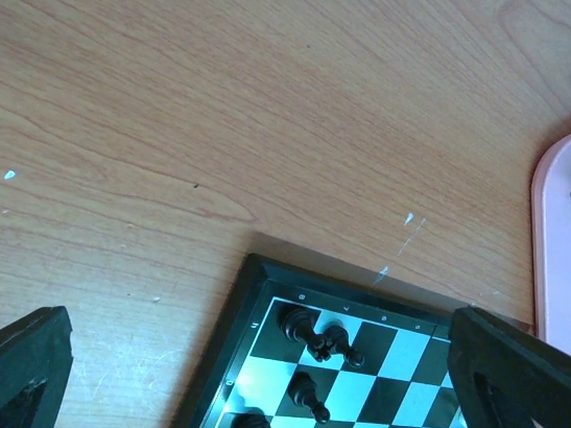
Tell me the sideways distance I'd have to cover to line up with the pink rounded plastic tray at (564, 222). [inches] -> right: 9.5
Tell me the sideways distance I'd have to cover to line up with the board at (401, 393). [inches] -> right: 3.6
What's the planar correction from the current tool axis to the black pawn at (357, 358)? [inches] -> right: 2.0, down: 3.8
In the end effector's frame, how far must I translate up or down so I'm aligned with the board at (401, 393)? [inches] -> down: 6.3
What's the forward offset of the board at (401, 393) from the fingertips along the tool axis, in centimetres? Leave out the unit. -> 11.0
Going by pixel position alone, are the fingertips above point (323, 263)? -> no
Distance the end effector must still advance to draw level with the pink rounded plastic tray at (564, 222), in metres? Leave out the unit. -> 0.209
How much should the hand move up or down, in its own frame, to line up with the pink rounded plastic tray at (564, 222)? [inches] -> down: 3.6
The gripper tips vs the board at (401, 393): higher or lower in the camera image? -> higher
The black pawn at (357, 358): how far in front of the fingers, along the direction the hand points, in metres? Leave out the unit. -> 0.081
